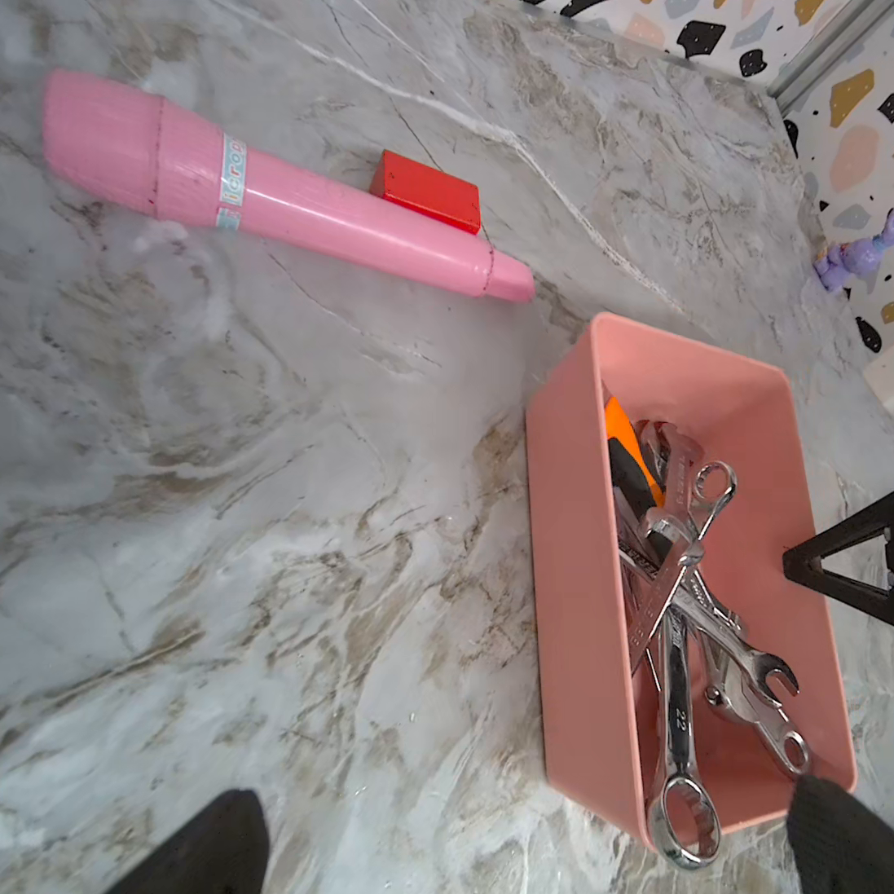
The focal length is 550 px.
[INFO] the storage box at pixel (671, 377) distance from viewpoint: 32.8 cm.
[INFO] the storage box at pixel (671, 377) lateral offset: 8.5 cm right.
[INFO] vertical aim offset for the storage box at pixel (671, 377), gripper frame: 0.1 cm up.
